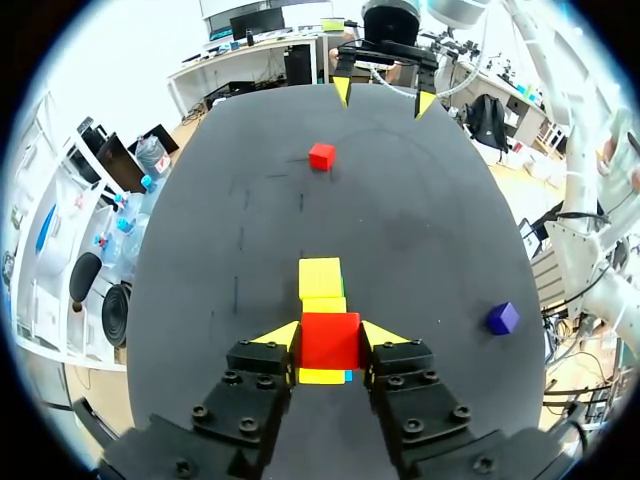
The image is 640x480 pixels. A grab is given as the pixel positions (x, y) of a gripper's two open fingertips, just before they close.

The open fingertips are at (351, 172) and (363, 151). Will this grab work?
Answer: No

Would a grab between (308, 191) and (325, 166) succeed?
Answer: No

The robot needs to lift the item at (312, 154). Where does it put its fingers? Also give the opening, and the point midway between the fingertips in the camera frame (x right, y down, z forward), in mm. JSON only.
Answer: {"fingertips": [[306, 153], [342, 168]], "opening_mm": 70, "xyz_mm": [-10, -135, 320]}

